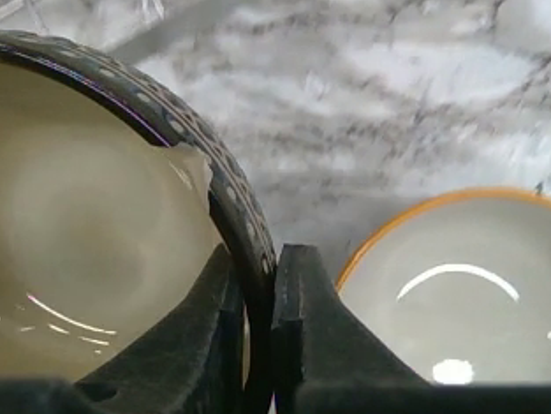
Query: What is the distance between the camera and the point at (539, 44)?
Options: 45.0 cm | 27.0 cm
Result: 27.0 cm
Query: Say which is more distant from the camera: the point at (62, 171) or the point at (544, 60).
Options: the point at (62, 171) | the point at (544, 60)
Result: the point at (544, 60)
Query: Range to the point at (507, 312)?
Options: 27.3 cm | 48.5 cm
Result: 27.3 cm
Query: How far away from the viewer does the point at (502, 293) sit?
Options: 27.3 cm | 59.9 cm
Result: 27.3 cm
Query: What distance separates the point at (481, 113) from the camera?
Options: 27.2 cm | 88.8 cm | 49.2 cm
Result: 27.2 cm
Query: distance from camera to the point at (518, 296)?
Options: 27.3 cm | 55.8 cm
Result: 27.3 cm
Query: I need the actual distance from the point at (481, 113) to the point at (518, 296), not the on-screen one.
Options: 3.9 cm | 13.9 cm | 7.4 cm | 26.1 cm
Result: 7.4 cm
